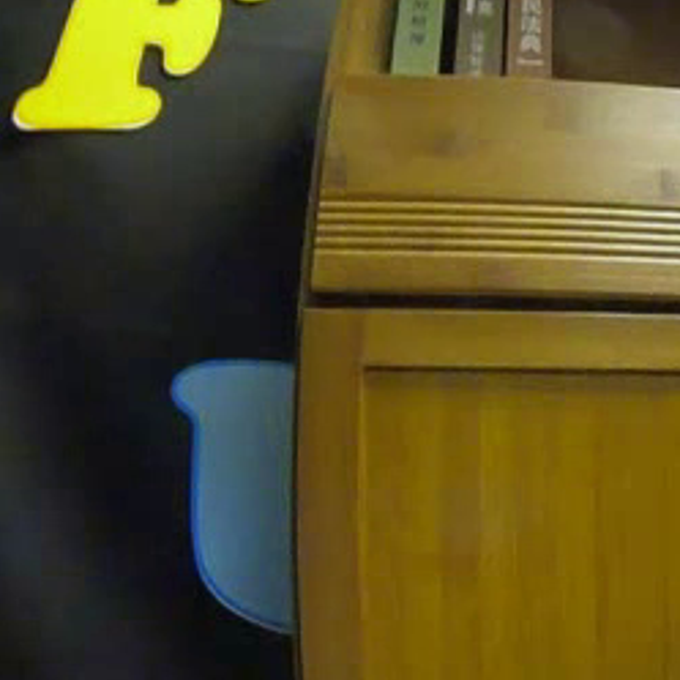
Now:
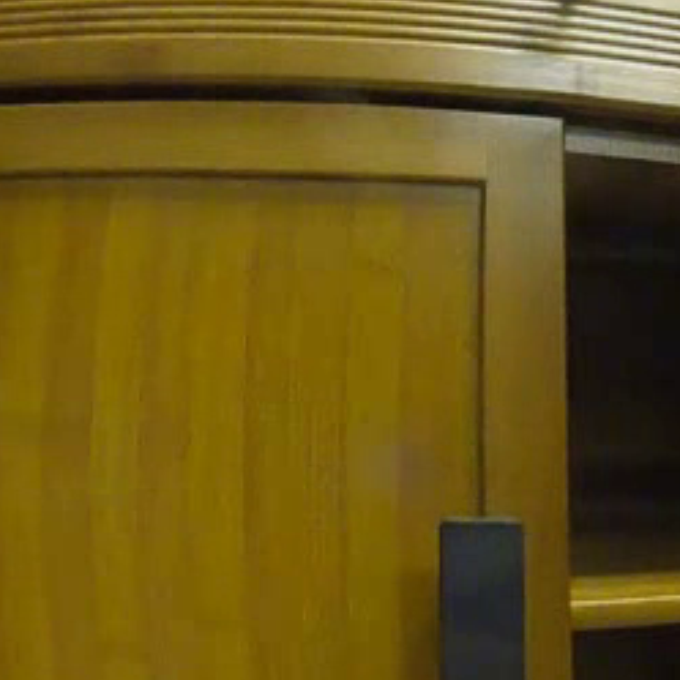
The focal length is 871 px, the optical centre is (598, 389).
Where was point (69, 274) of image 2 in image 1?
[454, 447]
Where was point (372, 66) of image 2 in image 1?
[665, 282]
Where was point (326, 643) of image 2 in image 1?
out of view
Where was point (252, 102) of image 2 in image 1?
[578, 309]
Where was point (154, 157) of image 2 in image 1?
[514, 357]
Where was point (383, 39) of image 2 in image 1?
[671, 259]
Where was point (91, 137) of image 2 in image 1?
[459, 340]
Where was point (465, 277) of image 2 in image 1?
out of view
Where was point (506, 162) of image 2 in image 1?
out of view
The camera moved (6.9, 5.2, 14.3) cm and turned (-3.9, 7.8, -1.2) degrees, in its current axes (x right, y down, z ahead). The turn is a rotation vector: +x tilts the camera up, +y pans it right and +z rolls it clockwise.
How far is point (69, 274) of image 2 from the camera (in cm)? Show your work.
Match in image 1: (454, 447)
Lens distortion: too large to triangulate
Estimated depth: about 29.0 cm
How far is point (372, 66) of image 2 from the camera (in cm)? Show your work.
Match in image 1: (665, 282)
Lens distortion: too large to triangulate
Estimated depth: about 32.7 cm
